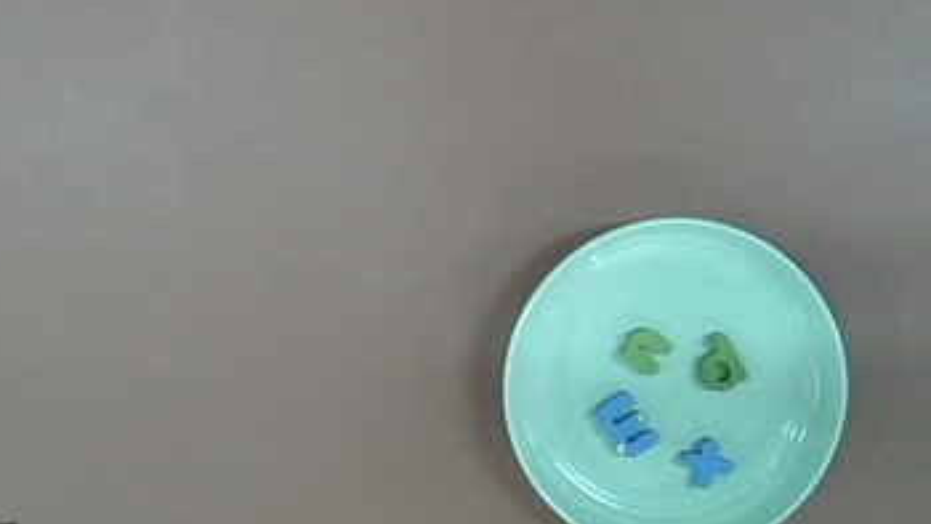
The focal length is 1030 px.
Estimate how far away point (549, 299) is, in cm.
60.5
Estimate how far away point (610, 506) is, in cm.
61.5
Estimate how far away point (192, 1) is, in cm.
62.2
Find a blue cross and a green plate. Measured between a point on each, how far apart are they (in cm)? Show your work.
Blue cross: at (698, 458), depth ≈ 61.3 cm
Green plate: at (687, 280), depth ≈ 61.5 cm
Gap in the image plane ≈ 10.6 cm
Depth gap = 61.5 − 61.3 = 0.2 cm
Straight-line distance = √(gap in the image plane² + depth gap²) = √(10.6² + 0.2²) = 10.6 cm
